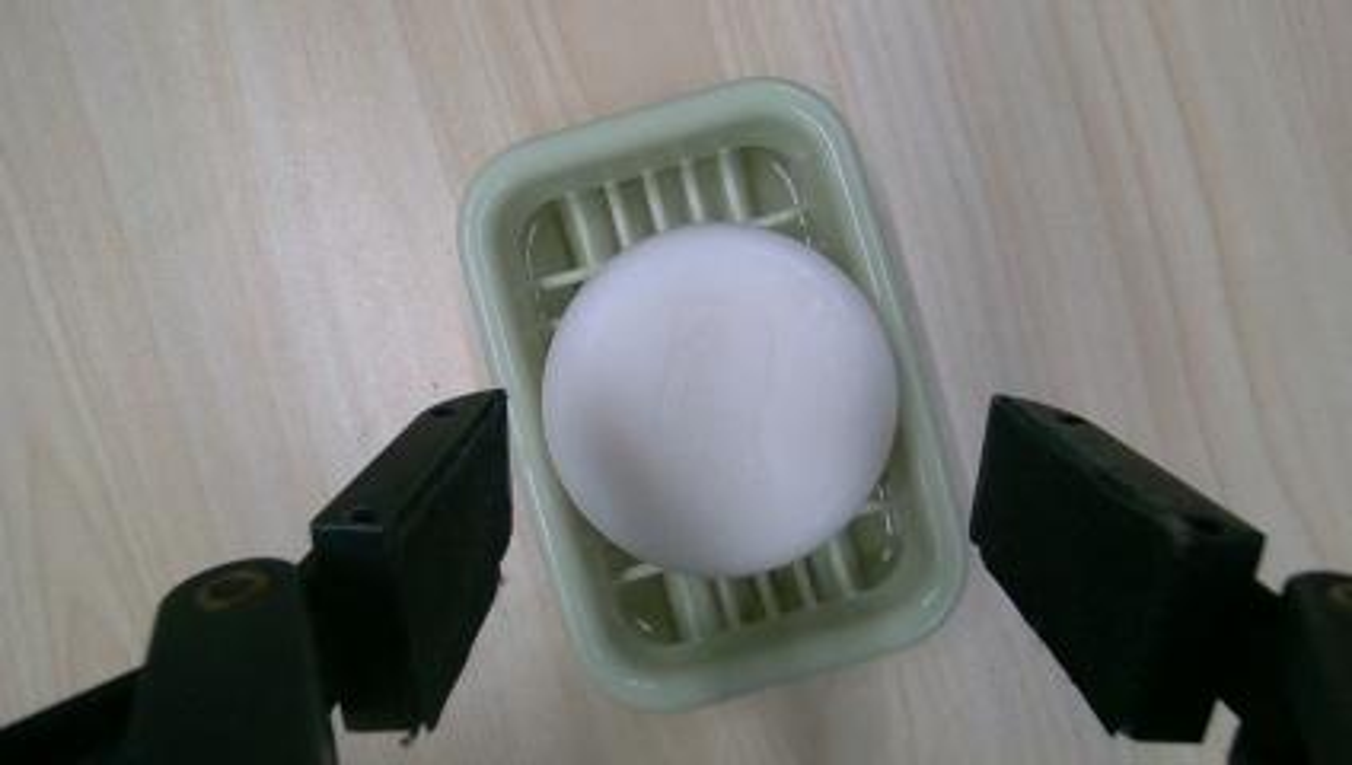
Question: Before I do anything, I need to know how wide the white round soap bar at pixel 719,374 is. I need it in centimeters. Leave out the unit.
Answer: 6.2

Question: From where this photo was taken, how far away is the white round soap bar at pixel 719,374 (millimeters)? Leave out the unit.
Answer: 120

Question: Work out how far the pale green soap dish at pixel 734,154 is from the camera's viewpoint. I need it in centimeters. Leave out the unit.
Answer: 15.2

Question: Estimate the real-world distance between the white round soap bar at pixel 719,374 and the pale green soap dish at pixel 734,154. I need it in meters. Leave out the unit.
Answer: 0.059

